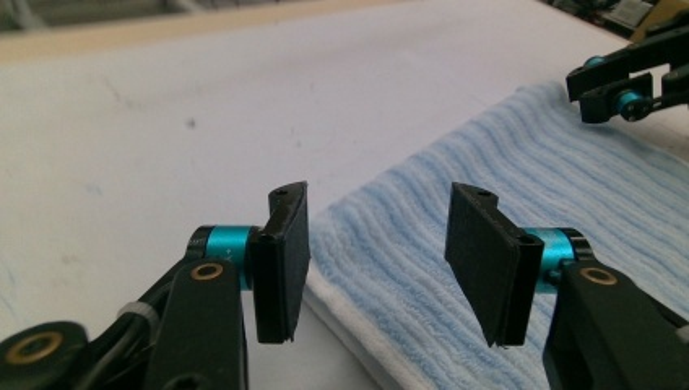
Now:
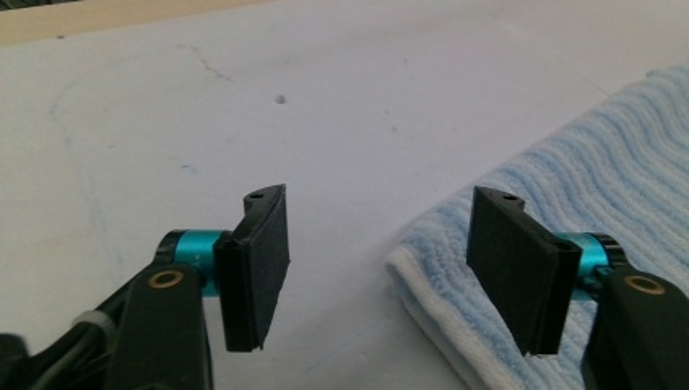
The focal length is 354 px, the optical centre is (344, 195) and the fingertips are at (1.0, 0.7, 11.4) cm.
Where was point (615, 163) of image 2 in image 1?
[486, 161]
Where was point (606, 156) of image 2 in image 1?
[479, 156]
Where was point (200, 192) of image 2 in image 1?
[106, 211]
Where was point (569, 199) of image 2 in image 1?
[447, 192]
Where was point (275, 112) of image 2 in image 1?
[184, 135]
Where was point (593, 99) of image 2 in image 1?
[474, 111]
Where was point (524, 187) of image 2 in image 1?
[405, 184]
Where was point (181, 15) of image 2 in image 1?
[94, 51]
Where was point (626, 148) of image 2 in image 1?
[496, 149]
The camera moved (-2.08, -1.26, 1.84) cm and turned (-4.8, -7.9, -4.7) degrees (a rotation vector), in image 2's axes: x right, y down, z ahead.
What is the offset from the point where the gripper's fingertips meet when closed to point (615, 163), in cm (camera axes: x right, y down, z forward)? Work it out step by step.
Same point in image 1: (486, 161)
Lens distortion: small
Corrected for the turn = (486, 161) rotated by (4.8, 7.9, 4.7) degrees = (552, 142)
Parallax in x = 552 - 615 = -63 px
Pixels from centre = 552 - 344 = 208 px
Depth = (focal length × move right - pixels from centre × move ahead) / parallax = (354 × (-2.08) - 208 × 1.84) / (-63) = (-736.32 - 382.72) / (-63) = -1119.04 / (-63) = 17.8 cm
Right of the camera ≈ 13.8 cm
Down from the camera ≈ -1.6 cm
Offset = (right, down, depth) - fingertips = (13.8, -1.6, 17.8) - (1.0, 0.7, 11.4) = (12.8, -2.3, 6.4) cm
If I closed now, would that point be between the fingertips? no
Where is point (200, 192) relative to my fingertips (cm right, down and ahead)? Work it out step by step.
Same point in image 1: (106, 211)
Lens distortion: small
Corrected for the turn = (106, 211) rotated by (4.8, 7.9, 4.7) degrees = (172, 165)
Parallax in x = 172 - 200 = -28 px
Pixels from centre = 172 - 344 = -172 px
Depth = (focal length × move right - pixels from centre × move ahead) / parallax = (354 × (-2.08) - (-172) × 1.84) / (-28) = (-736.32 - (-316.48)) / (-28) = -419.84 / (-28) = 15.0 cm
Right of the camera = (x - centre x) × depth / focal length = (200 - 344) × 15.0 / 354 = -6.1 cm
Down from the camera = (y - centre y) × depth / focal length = (192 - 195) × 15.0 / 354 = -0.1 cm
Offset = (right, down, depth) - fingertips = (-6.1, -0.1, 15.0) - (1.0, 0.7, 11.4) = (-7.1, -0.8, 3.6) cm
If I closed now, would that point be between the fingertips? no
